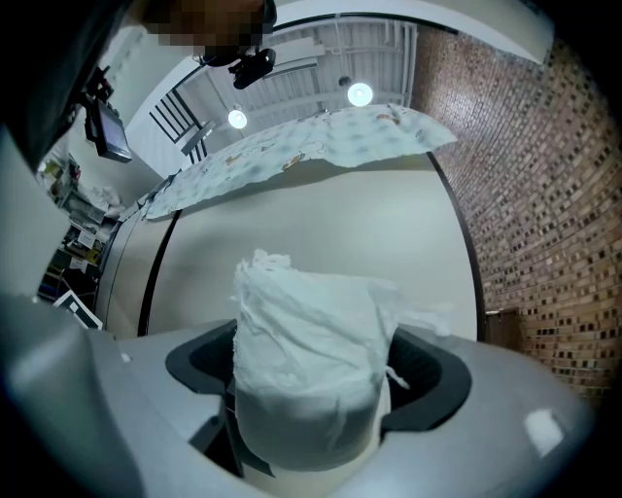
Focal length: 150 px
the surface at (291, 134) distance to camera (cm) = 42.9
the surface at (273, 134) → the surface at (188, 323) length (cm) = 67.6
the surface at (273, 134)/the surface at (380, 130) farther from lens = surface at (273, 134)
